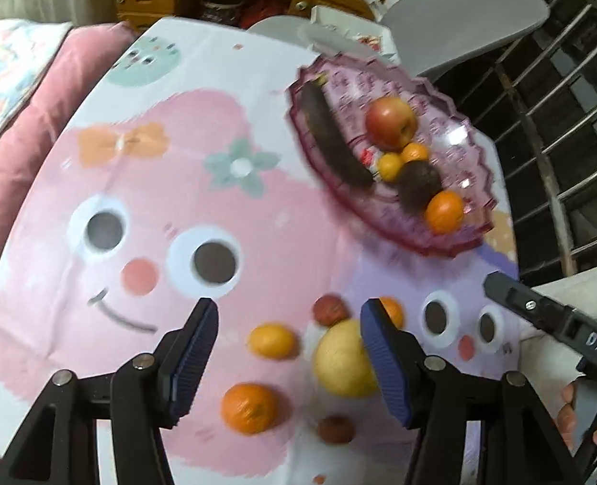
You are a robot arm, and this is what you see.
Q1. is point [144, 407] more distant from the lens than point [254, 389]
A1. No

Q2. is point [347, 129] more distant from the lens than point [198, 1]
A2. No

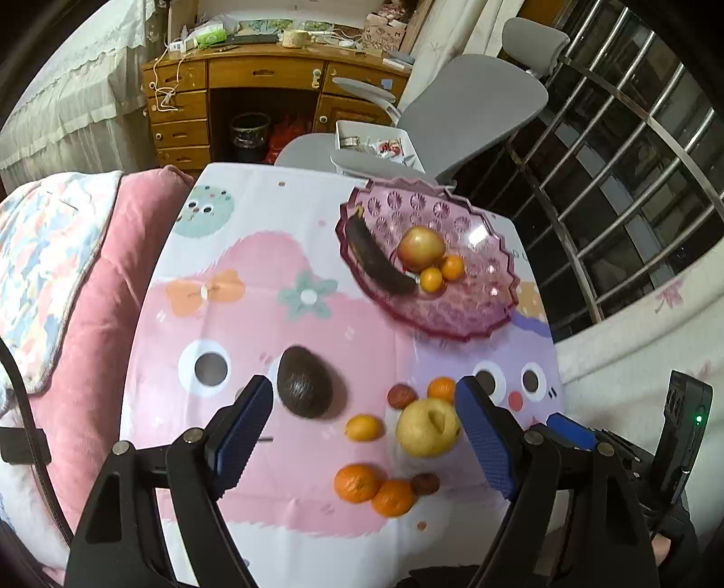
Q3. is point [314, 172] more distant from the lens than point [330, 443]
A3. Yes

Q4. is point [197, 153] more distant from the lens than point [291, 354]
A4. Yes

